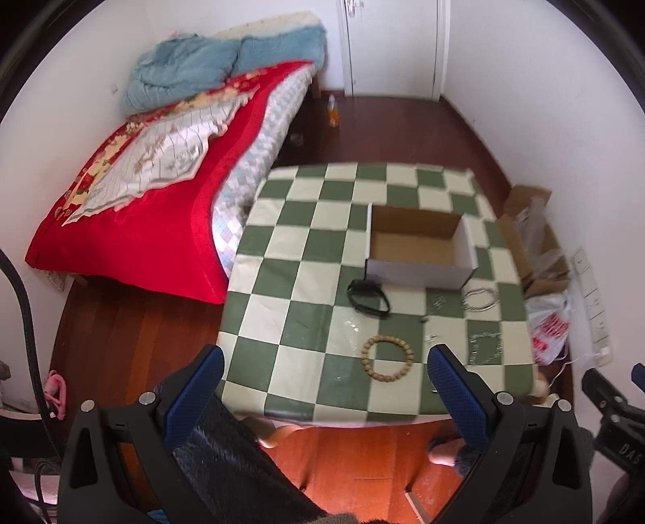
Operator: how far is it point (400, 311) to the red quilted bed near (158, 231)
Robot: Around 594 millimetres
Operator: Let me check the distance from point (157, 186) to point (158, 370).
Robot: Around 720 millimetres
Operator: Note to self: check how much farther point (448, 114) is from the camera than the red quilted bed near (158, 231).
Robot: Around 1133 millimetres
Operator: Order point (400, 311) and point (362, 246) by distance to the camera: which is closest?
Robot: Point (400, 311)
